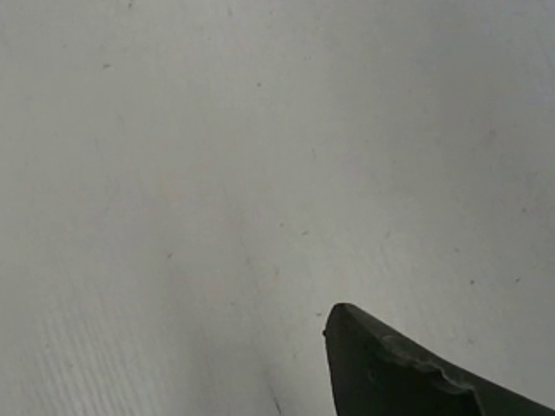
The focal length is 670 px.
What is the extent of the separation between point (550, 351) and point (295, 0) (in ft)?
0.60

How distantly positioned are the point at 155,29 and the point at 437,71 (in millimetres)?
128

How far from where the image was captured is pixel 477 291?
0.28m

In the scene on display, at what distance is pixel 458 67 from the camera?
30.7cm

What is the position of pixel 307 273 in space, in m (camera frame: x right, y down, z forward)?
(0.012, 0.027, 0.286)

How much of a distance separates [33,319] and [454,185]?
18.9cm

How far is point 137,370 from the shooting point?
0.28 m

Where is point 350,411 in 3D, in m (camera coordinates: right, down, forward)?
(0.014, 0.040, 0.134)

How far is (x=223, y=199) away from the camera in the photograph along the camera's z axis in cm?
29.4

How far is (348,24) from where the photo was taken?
313 millimetres

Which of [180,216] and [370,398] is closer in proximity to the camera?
[370,398]

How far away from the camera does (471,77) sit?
30.6cm

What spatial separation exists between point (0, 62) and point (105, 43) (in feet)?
0.17

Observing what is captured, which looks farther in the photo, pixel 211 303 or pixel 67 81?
pixel 67 81

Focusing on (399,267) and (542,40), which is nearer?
(399,267)

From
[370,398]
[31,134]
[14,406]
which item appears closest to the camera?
[370,398]

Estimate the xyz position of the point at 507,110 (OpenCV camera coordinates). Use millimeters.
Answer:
(95, -40, 302)

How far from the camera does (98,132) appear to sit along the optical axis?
302 millimetres

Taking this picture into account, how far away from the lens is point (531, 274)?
0.28 meters

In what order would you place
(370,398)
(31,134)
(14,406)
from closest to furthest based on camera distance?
1. (370,398)
2. (14,406)
3. (31,134)

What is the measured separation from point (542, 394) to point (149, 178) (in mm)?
182

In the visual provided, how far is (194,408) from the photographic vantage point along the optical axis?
0.894 feet

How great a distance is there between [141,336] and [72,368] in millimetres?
33
